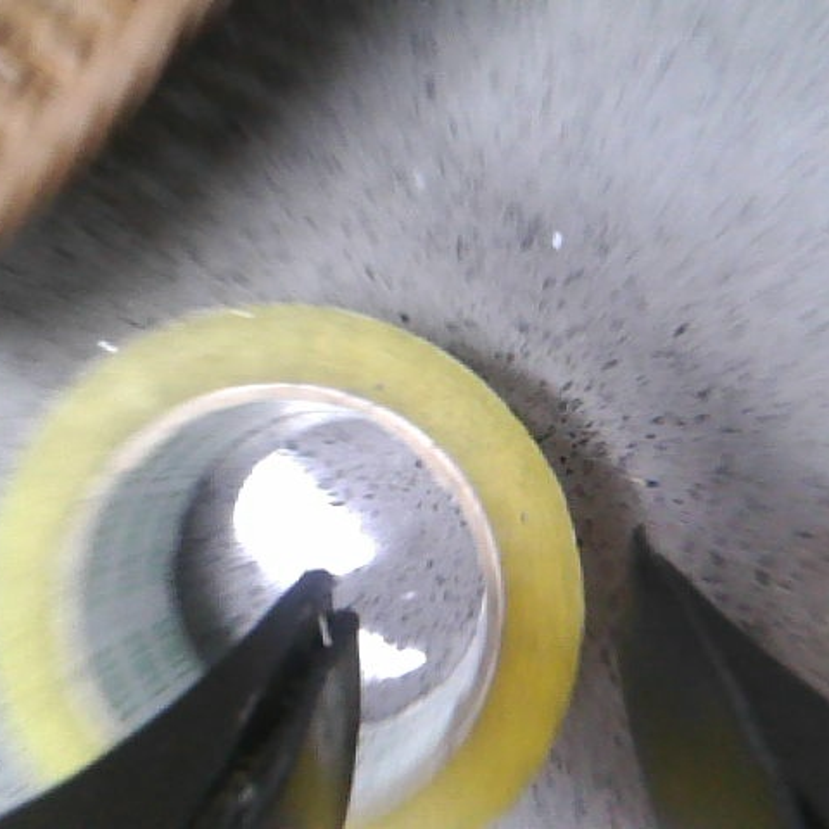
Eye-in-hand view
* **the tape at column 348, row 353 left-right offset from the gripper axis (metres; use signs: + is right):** -0.026
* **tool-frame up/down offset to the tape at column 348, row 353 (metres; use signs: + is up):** +0.022
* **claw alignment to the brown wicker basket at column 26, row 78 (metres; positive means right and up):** [-0.078, +0.070]
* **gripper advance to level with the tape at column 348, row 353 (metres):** 0.054
